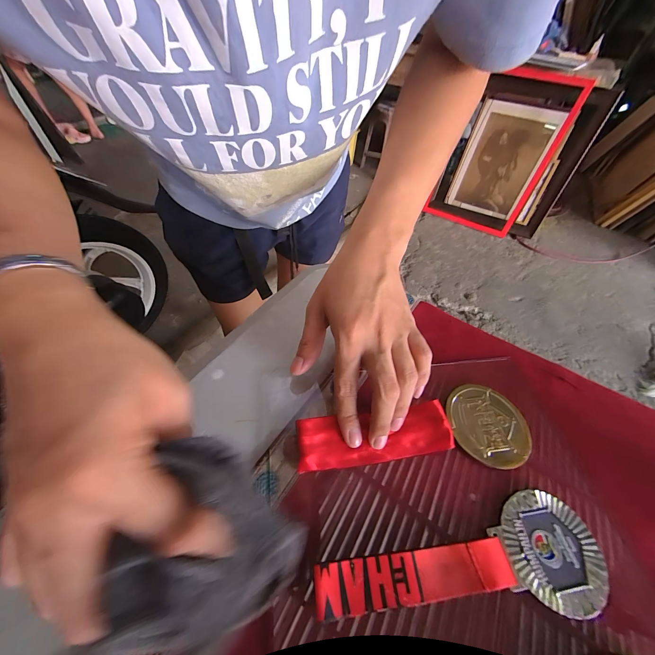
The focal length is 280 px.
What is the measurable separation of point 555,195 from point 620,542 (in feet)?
6.680

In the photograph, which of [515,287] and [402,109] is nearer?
[402,109]

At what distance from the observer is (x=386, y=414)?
0.209 meters

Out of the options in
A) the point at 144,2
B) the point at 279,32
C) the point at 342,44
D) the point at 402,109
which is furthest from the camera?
the point at 402,109

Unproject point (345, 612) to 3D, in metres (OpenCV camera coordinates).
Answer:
(0.010, 0.167, 0.163)

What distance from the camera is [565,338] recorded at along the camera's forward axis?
4.415 feet

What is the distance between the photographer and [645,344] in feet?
4.258

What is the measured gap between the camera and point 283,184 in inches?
11.87

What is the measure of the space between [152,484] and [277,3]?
248 mm

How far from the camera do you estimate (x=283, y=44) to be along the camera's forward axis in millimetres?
168

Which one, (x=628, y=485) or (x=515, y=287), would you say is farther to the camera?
(x=515, y=287)

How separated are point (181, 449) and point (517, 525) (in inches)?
9.25

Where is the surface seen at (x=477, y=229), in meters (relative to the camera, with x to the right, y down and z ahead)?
(0.998, -0.654, 1.851)

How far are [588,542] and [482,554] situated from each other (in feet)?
0.275

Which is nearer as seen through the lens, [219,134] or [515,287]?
[219,134]

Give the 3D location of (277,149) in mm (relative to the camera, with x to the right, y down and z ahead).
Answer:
(-44, -155, 242)

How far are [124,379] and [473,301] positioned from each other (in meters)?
1.509

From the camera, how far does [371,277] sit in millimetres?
233

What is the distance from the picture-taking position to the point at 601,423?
0.862 feet

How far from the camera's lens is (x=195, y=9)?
0.144m

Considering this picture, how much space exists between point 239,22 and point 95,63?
9.1cm

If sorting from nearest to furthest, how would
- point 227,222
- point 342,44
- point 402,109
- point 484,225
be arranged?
point 342,44
point 402,109
point 227,222
point 484,225

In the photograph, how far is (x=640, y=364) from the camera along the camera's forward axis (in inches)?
48.29
